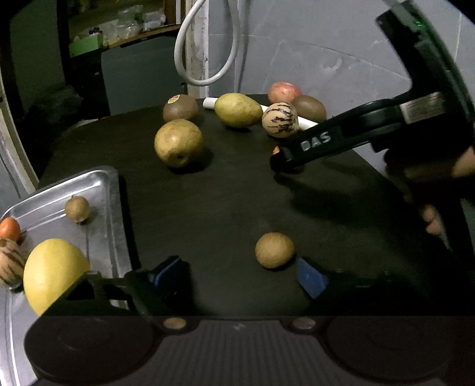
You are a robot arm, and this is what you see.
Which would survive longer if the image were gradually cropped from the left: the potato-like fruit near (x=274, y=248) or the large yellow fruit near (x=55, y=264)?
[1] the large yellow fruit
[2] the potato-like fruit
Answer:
[2] the potato-like fruit
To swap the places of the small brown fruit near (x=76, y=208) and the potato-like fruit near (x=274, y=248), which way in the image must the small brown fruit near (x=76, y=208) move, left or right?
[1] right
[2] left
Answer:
[1] right
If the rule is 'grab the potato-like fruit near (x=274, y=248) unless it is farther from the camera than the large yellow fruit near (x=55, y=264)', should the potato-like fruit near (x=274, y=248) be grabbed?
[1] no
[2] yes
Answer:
[1] no
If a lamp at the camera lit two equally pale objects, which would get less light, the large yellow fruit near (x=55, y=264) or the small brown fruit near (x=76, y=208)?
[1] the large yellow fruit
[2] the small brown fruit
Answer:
[2] the small brown fruit
